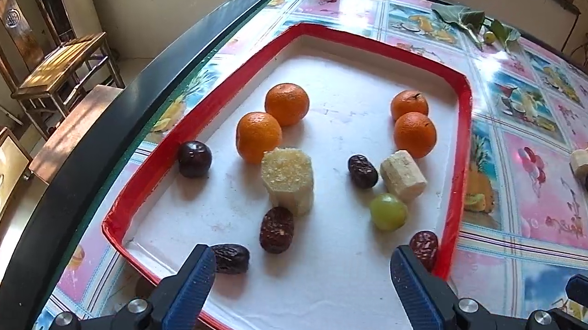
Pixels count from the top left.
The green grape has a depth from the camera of 0.163 m.
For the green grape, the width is 0.023 m.
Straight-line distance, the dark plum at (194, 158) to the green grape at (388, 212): 0.129 m.
